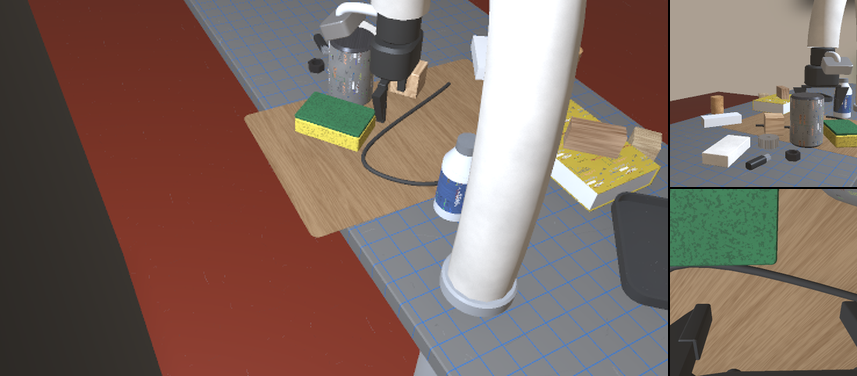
<question>How far is pixel column 693, row 265 to pixel column 719, row 195 (millimeters)?</question>
<answer>44 millimetres.</answer>
<question>From this vantage point, how far off is pixel column 819, row 214 (millimeters)?</question>
<answer>156 millimetres.</answer>
<question>what is distance of pixel column 801, row 295 to the camera
I need it in millimeters.</question>
<answer>185 millimetres.</answer>
<question>What's the distance from my viewpoint to pixel column 745, row 330 (millimeters)?</question>
<answer>199 millimetres.</answer>
